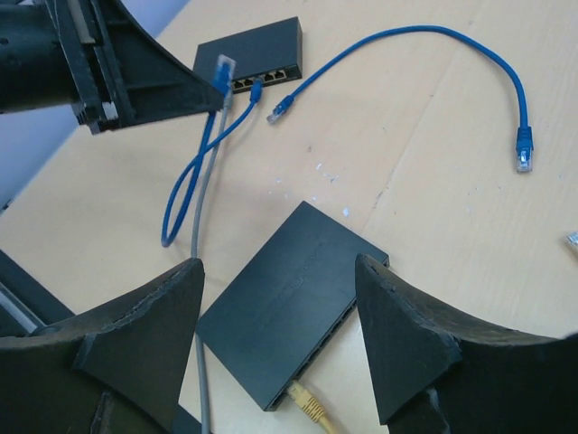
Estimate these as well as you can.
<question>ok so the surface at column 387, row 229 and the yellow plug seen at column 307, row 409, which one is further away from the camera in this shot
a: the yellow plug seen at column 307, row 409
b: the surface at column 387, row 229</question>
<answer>b</answer>
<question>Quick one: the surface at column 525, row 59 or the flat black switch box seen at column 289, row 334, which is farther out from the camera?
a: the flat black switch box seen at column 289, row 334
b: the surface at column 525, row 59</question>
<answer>b</answer>
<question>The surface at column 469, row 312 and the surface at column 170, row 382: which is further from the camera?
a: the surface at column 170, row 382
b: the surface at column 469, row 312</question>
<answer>b</answer>
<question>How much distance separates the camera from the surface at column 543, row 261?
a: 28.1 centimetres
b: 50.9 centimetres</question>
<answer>a</answer>
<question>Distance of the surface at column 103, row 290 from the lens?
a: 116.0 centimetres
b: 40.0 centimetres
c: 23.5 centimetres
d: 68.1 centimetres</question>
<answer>b</answer>
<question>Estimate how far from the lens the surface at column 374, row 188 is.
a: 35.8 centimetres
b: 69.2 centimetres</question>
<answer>a</answer>
